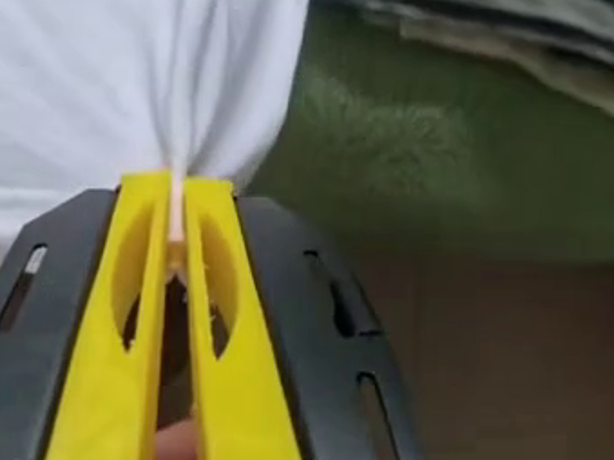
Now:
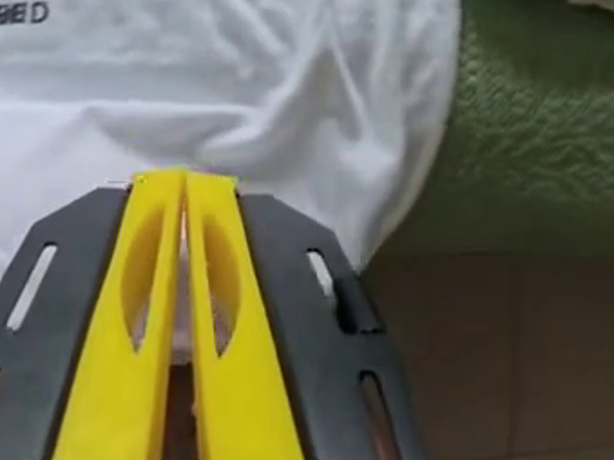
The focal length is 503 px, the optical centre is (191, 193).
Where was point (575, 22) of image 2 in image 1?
[404, 52]
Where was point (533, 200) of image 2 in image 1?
[365, 191]
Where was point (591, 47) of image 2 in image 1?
[420, 73]
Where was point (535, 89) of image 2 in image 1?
[364, 104]
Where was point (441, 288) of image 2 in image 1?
[356, 279]
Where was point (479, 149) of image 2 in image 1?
[315, 147]
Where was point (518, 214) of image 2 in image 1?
[354, 202]
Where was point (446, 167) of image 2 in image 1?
[289, 160]
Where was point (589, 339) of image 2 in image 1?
[498, 339]
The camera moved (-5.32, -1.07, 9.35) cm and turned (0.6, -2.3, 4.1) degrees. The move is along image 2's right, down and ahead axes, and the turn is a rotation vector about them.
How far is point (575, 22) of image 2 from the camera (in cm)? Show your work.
Same point in image 1: (404, 52)
Lens distortion: too large to triangulate
Depth by eye: about 21.1 cm
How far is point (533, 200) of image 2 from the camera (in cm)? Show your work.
Same point in image 1: (365, 191)
Lens distortion: too large to triangulate
Depth by eye: about 24.0 cm
